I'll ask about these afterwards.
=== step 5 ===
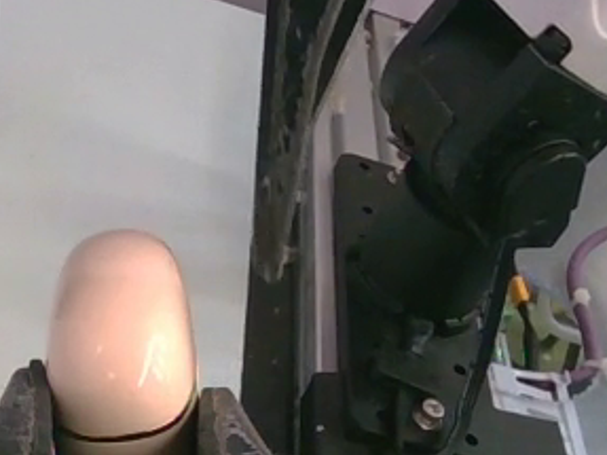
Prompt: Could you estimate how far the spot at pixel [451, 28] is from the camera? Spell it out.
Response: thirty-eight centimetres

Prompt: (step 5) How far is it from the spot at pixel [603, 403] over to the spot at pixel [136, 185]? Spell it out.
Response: twenty-five centimetres

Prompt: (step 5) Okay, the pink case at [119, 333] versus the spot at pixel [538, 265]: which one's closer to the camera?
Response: the pink case at [119, 333]

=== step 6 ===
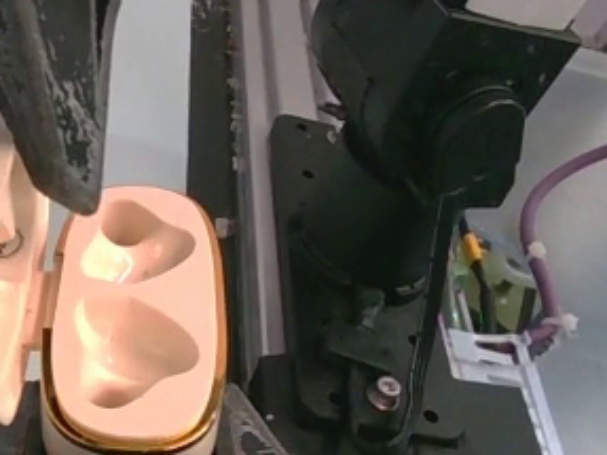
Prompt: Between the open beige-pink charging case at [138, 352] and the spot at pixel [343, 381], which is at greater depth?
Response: the spot at pixel [343, 381]

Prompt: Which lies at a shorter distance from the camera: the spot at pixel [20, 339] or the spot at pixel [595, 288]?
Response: the spot at pixel [20, 339]

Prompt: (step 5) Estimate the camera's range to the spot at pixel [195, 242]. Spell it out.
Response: forty-four centimetres

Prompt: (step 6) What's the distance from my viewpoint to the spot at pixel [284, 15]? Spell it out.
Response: sixty centimetres

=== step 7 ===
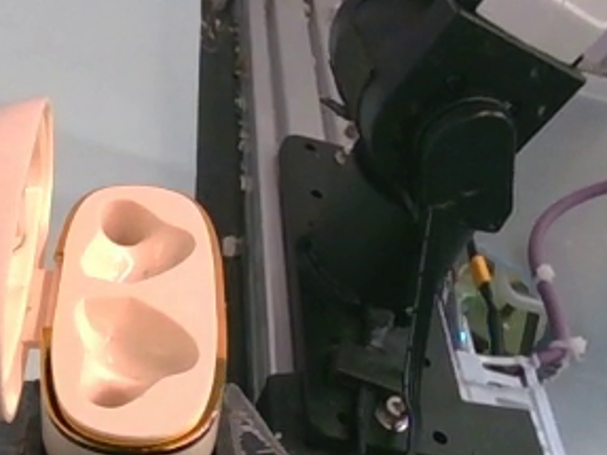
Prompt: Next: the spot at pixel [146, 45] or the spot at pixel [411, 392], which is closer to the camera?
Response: the spot at pixel [411, 392]

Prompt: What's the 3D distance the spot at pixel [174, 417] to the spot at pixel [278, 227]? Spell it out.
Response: thirty-four centimetres

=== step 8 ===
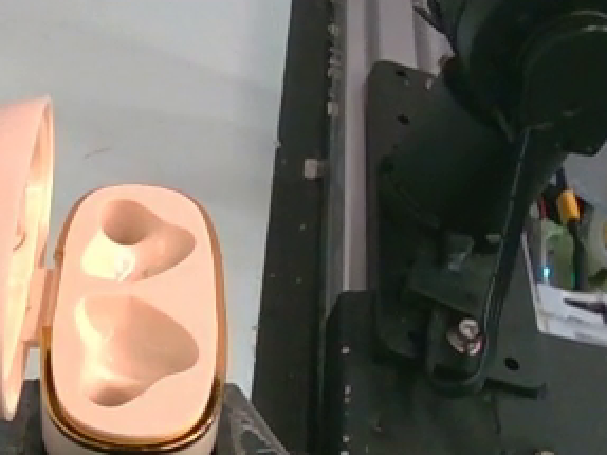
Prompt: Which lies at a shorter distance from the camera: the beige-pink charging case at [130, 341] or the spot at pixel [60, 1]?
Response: the beige-pink charging case at [130, 341]

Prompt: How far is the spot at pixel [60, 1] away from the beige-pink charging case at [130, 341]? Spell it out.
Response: thirty-eight centimetres

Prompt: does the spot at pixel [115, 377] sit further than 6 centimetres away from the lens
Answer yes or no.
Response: yes

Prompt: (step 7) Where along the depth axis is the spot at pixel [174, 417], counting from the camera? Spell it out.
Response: ten centimetres

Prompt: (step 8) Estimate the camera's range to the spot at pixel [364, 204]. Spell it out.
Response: forty-two centimetres

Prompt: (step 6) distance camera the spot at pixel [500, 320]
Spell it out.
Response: forty-four centimetres

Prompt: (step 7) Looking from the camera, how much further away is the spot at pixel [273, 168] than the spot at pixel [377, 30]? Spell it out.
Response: fourteen centimetres

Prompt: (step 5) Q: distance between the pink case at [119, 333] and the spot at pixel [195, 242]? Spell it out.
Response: thirty-two centimetres

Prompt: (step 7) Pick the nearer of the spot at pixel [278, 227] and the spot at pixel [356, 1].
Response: the spot at pixel [356, 1]

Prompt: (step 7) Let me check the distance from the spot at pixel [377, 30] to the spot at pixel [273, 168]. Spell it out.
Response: fifteen centimetres

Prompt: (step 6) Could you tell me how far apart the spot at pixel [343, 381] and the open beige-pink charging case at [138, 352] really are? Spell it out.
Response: twenty-six centimetres

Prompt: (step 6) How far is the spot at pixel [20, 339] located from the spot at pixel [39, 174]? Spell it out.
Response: two centimetres

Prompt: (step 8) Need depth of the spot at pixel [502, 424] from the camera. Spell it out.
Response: thirty-five centimetres

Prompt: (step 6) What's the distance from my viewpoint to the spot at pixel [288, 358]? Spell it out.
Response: thirty-seven centimetres

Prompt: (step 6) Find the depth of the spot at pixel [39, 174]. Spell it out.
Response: eleven centimetres

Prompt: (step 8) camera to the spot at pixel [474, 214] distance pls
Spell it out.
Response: thirty-nine centimetres

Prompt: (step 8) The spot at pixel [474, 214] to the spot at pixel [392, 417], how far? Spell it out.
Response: ten centimetres

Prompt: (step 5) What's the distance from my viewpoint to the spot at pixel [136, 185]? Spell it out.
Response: forty-six centimetres

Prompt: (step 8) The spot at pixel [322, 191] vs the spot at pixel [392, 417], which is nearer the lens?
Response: the spot at pixel [392, 417]

